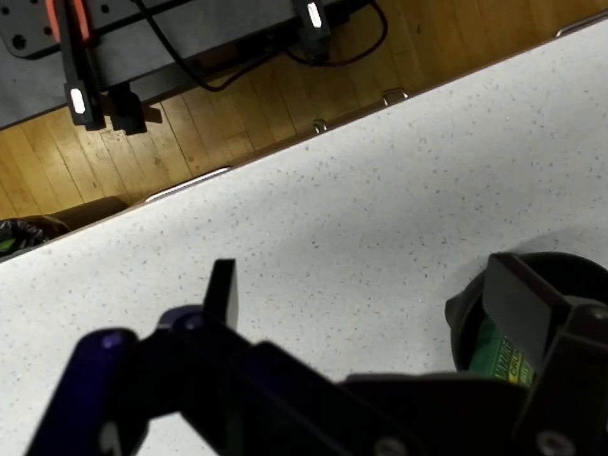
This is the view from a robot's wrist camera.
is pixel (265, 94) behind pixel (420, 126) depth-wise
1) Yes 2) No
1

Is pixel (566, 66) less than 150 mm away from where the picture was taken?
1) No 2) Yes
1

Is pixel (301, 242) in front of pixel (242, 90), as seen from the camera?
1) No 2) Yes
2

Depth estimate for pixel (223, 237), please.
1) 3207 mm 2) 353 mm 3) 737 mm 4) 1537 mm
2

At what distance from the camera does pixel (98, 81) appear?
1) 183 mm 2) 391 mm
2

